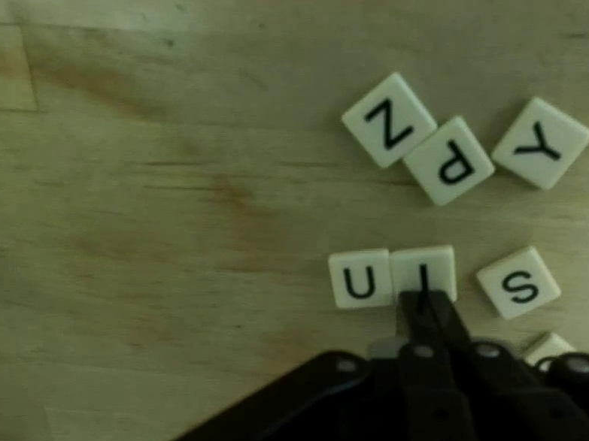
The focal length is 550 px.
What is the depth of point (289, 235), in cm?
16.9
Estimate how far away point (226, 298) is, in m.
0.184
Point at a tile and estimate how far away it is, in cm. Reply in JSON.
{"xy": [545, 140], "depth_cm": 14.3}
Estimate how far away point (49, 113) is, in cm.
15.9
